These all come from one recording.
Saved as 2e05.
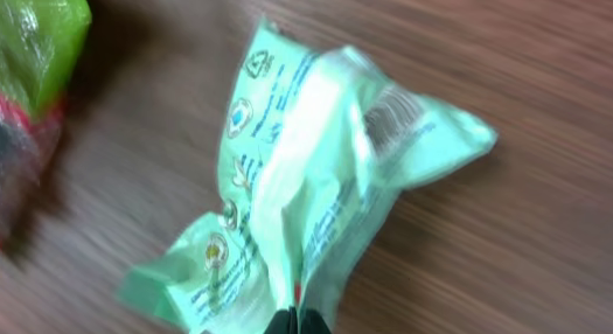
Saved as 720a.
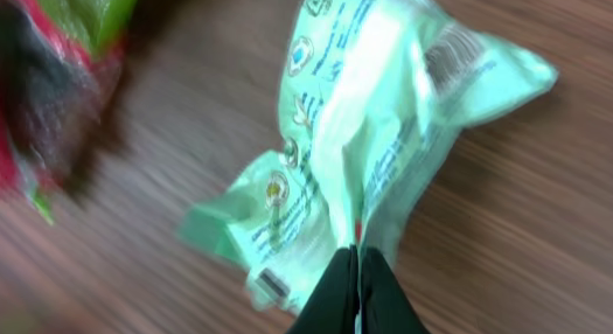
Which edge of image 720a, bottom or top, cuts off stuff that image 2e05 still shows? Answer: top
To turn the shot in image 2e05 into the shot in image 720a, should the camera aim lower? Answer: yes
